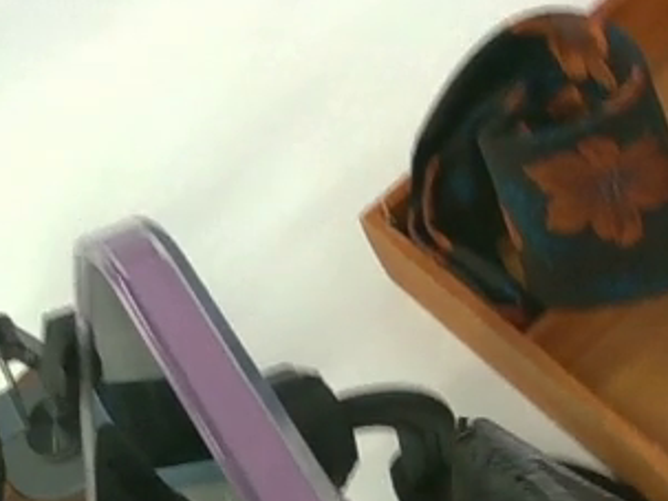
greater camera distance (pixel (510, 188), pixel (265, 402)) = pixel (510, 188)
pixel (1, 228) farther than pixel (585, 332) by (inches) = 6.0
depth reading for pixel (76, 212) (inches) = 20.3
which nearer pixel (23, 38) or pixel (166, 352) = pixel (166, 352)
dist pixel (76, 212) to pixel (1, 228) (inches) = 2.0
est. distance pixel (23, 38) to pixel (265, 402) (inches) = 21.9
